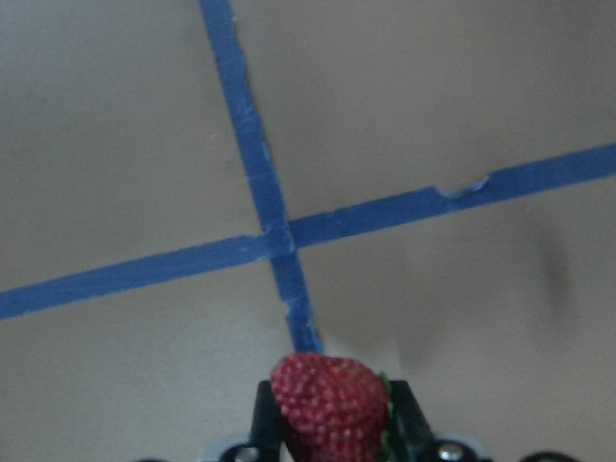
the spot at pixel (x=598, y=17) depth from viewpoint: 150 mm
the spot at pixel (x=601, y=16) depth from viewpoint: 150 mm
the spot at pixel (x=169, y=189) depth from viewpoint: 169 mm
the spot at pixel (x=192, y=15) depth from viewpoint: 160 mm
the spot at pixel (x=505, y=103) depth from viewpoint: 157 mm
